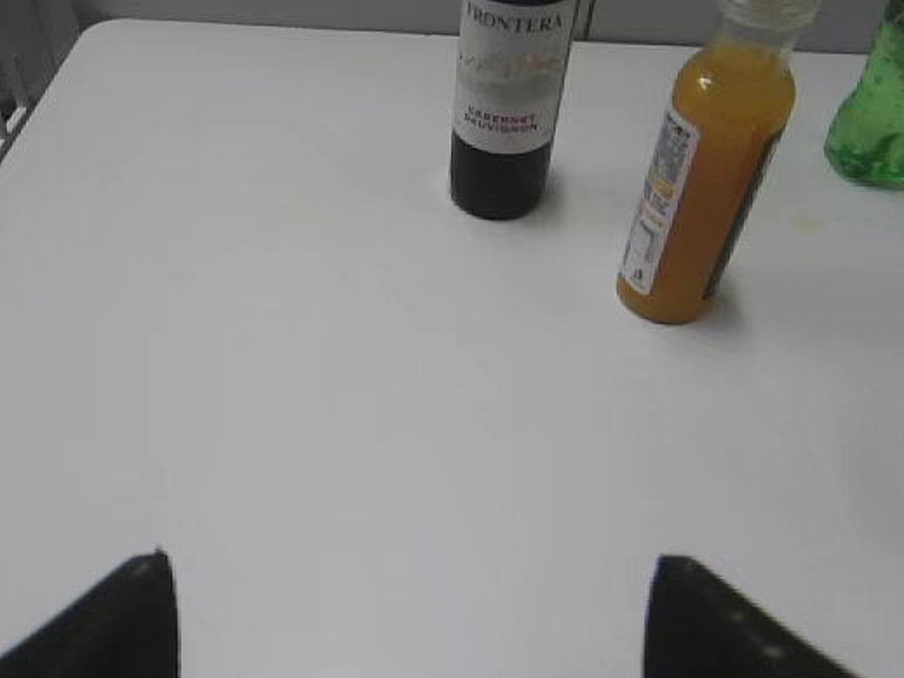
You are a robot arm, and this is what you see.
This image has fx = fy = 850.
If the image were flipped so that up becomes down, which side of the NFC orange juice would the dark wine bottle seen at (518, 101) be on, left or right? left
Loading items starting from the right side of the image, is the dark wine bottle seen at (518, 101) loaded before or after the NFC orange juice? after
